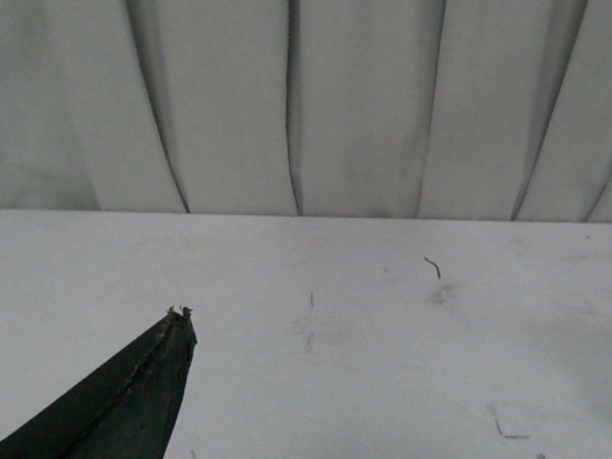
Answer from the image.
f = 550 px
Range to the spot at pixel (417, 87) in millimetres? 492
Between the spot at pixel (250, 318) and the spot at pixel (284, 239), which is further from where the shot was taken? spot at pixel (284, 239)
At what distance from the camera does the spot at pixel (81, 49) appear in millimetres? 488
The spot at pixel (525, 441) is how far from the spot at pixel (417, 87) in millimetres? 308
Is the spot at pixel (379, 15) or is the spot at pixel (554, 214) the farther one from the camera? spot at pixel (554, 214)
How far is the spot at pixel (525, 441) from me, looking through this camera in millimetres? 370
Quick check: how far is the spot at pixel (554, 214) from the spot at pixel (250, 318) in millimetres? 355
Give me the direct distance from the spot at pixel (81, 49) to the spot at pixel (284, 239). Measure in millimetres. 258
